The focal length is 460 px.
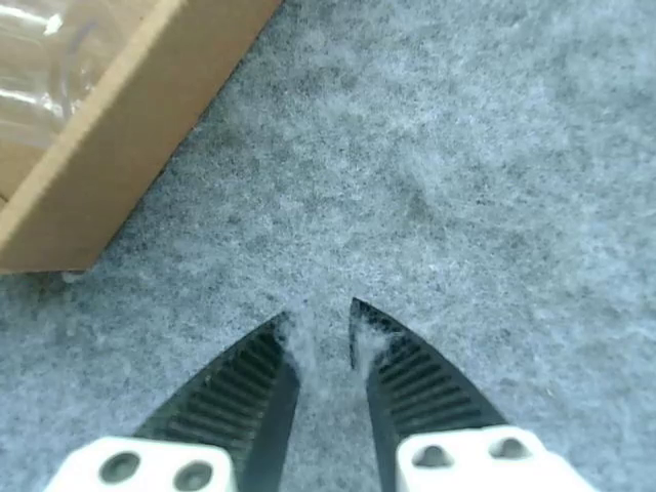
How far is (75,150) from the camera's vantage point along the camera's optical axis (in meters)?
0.102

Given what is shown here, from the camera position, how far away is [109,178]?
0.118 meters

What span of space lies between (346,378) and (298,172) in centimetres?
6.1

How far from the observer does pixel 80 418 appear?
5.47 inches

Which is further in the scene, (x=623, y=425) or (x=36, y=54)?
(x=36, y=54)

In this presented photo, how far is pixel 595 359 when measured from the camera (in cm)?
12.6

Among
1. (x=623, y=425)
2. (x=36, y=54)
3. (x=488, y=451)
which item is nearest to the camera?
(x=488, y=451)

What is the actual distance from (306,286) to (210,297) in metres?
0.029

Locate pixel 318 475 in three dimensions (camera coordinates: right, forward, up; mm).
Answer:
(-3, 131, -65)

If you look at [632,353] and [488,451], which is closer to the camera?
[488,451]

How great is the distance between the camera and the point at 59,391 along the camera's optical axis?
14.0 centimetres

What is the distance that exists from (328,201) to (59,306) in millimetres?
88

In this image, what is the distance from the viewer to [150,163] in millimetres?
131

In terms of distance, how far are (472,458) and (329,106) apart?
101mm

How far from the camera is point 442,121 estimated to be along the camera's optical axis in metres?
0.134

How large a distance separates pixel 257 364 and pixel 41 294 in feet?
0.267

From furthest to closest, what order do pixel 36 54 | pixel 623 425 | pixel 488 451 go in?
pixel 36 54, pixel 623 425, pixel 488 451

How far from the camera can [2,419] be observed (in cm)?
14.1

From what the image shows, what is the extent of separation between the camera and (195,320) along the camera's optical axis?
137 mm

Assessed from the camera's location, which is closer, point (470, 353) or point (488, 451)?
point (488, 451)

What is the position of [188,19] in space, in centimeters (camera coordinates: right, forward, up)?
(-3.2, 10.6, 5.1)

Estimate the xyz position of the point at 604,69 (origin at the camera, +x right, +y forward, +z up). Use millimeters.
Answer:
(78, 130, 49)

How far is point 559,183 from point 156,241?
4.64 inches
